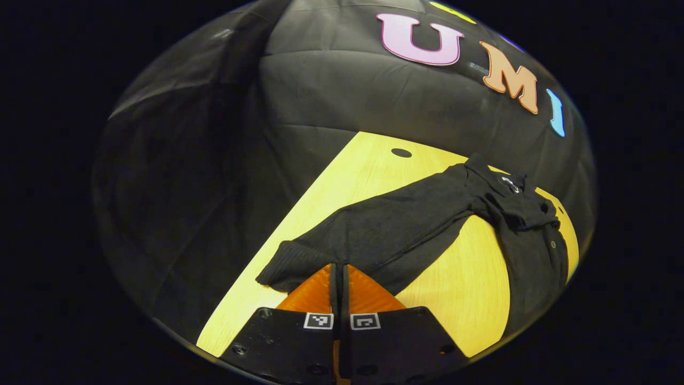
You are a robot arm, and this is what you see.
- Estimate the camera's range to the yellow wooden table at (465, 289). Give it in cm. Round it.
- 12 cm from the camera.
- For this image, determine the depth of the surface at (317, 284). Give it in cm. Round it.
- Close to 10 cm.
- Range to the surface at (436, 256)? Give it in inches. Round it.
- Approximately 6 in.
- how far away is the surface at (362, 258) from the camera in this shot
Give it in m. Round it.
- 0.15 m.
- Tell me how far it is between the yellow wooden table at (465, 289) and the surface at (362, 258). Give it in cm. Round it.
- About 13 cm, straight-line.
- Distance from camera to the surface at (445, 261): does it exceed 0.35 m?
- no
